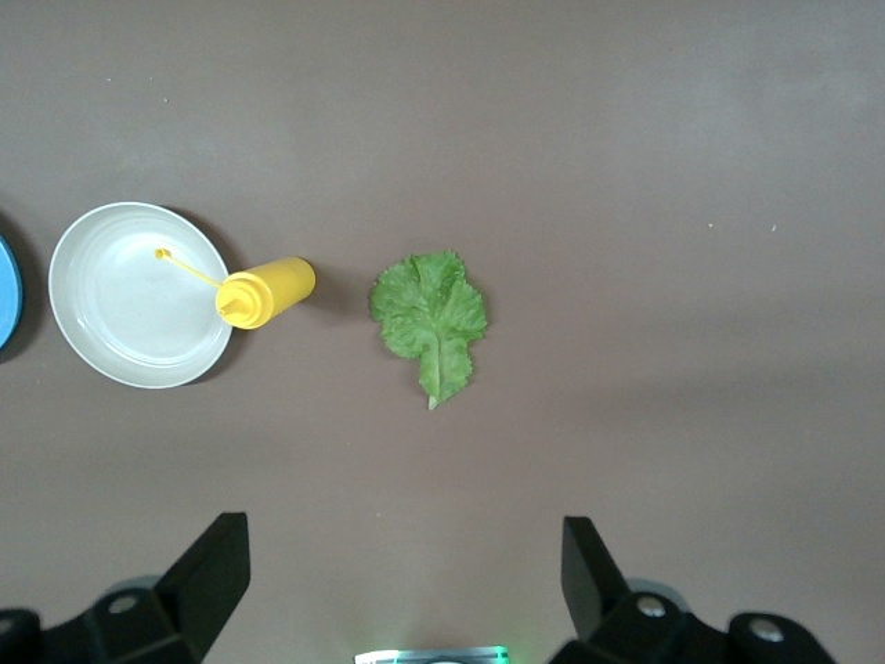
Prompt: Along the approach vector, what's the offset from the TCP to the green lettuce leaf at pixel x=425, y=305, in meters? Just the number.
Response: 0.407

